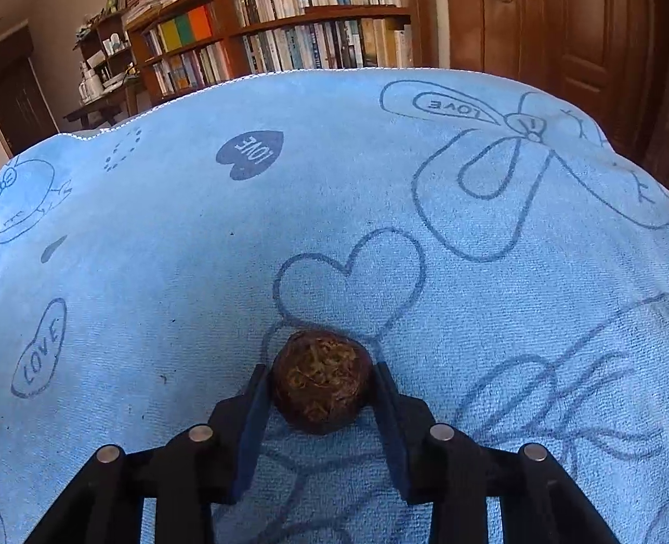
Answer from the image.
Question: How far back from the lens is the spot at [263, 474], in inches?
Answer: 4.0 in

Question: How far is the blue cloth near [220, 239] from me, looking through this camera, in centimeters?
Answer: 18.6 cm

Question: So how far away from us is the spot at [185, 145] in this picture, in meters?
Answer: 0.289 m

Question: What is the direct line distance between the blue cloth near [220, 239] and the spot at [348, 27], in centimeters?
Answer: 112.7 cm

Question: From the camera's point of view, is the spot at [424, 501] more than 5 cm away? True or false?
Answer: true

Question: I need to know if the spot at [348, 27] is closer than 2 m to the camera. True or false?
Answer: true

